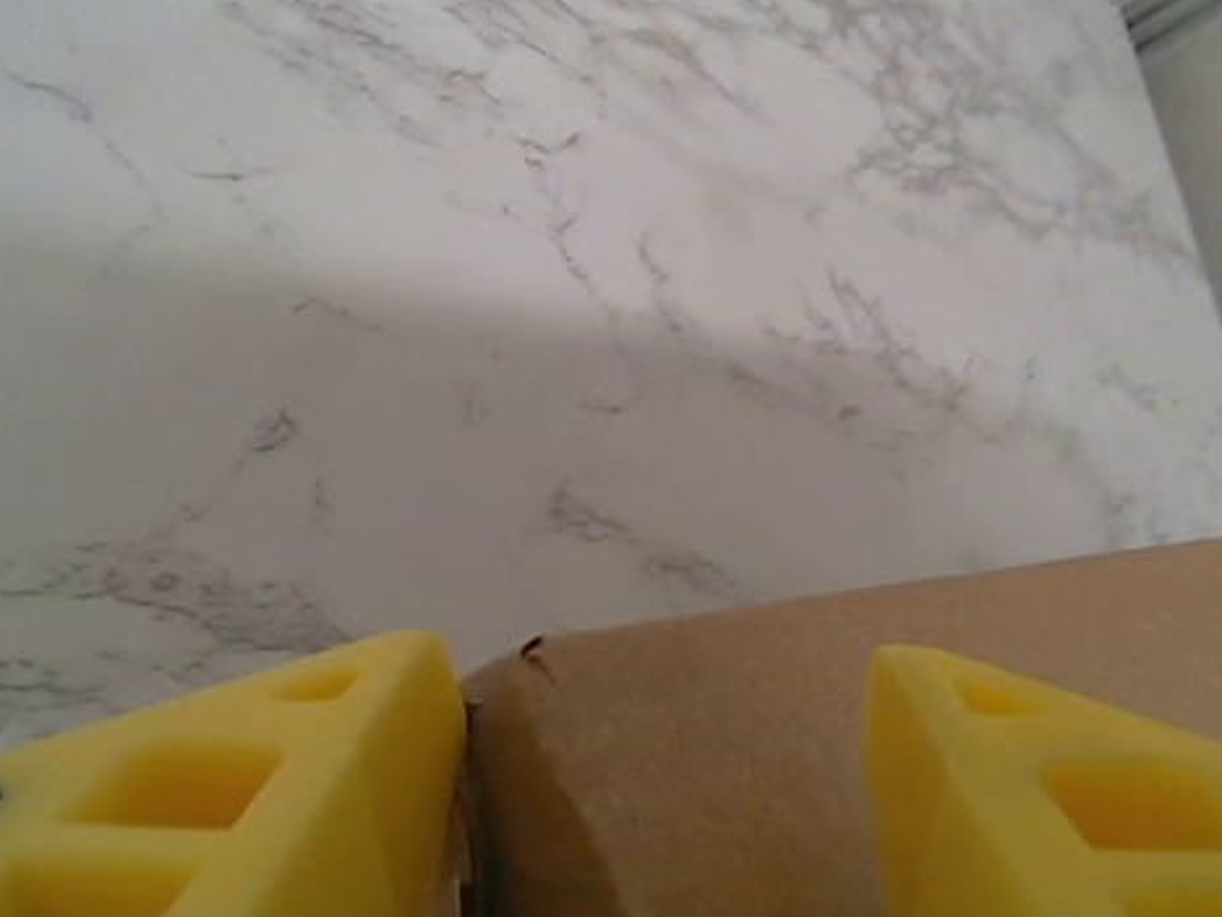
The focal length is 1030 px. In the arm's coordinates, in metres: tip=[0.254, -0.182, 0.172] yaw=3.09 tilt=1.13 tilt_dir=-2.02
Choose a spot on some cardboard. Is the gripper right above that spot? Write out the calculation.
Cardboard: at (664, 769)
Going straight down, the gripper lands at: (620, 700)
Gap right in the image ≈ 0.004 m
Gap up in the image ≈ -0.006 m
Image right, in the arm's axes = (cos(yaw), sin(yaw)) = (cos(3.09), sin(3.09)) = (-0.999, 0.052)
Image up, in the arm's axes = (-sin(yaw), cos(yaw)) = (-0.052, -0.999)
Move = gap right × image right + gap up × image up = 0.004 × (-0.999, 0.052) + (-0.006) × (-0.052, -0.999) = (-0.004, 0.006) m
New position = tip + move = (0.254, -0.182) + (-0.004, 0.006) = (0.250, -0.176) m
Distance to move = √((-0.004)² + 0.006²) = 0.007 m
Lined up (within 0.02 m)? 0.007 < 0.02, so yes
